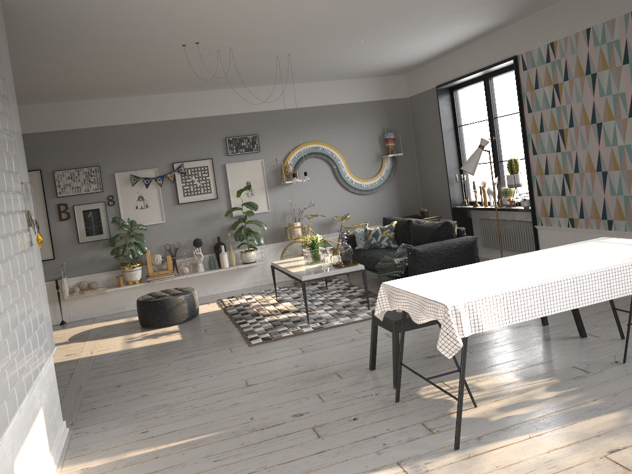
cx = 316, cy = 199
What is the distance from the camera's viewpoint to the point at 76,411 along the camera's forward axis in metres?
4.16

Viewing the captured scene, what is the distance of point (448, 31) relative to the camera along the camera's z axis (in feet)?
21.0

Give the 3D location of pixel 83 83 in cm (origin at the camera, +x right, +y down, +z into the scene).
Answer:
(-277, -139, 649)

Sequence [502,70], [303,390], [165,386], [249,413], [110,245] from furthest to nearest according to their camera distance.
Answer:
[110,245], [502,70], [165,386], [303,390], [249,413]

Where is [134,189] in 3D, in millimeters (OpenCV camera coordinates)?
(-2573, -149, 7755)

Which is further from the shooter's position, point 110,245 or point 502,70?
point 110,245

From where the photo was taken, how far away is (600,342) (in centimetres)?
414

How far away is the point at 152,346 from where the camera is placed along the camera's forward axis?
18.7 feet

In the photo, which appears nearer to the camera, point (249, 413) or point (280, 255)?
point (249, 413)

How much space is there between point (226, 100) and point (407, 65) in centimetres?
278

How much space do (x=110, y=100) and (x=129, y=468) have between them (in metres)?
5.68

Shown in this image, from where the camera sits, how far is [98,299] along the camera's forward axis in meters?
7.63

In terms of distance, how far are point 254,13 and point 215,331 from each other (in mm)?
3329

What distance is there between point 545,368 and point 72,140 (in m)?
6.51

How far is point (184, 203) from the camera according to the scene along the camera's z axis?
795 cm

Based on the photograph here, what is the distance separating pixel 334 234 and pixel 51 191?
4148 mm

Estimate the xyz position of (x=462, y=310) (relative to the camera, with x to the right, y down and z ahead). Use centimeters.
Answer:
(76, 57, 283)

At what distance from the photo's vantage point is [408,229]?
291 inches

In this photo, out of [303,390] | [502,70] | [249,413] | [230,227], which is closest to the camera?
[249,413]

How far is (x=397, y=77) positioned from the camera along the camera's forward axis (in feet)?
29.6

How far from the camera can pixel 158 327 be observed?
6.50m

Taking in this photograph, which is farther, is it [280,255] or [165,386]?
[280,255]

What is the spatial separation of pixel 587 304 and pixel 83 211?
654 cm
